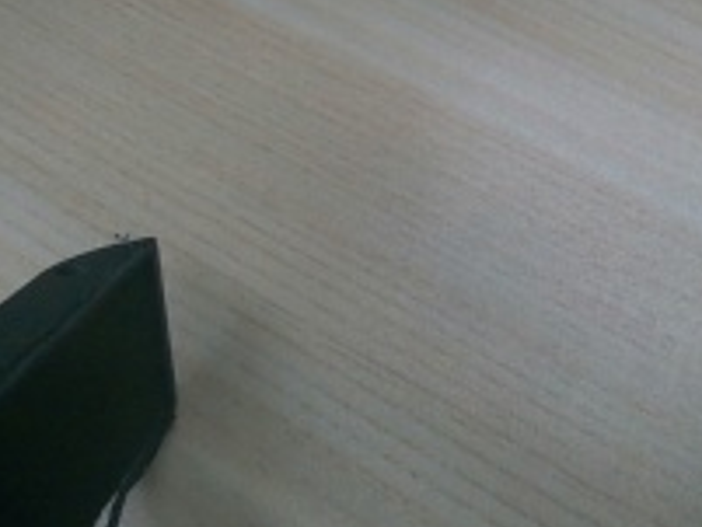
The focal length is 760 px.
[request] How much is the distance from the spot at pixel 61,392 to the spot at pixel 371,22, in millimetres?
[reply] 85
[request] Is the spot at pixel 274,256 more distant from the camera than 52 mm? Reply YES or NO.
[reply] YES
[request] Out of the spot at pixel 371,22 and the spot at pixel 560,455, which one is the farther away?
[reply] spot at pixel 371,22
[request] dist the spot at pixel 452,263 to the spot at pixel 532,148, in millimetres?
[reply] 23
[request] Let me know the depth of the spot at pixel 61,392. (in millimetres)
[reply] 68
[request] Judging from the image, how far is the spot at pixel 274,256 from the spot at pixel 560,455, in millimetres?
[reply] 49
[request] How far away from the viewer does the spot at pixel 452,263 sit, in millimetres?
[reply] 110
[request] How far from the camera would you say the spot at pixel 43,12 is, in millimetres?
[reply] 138
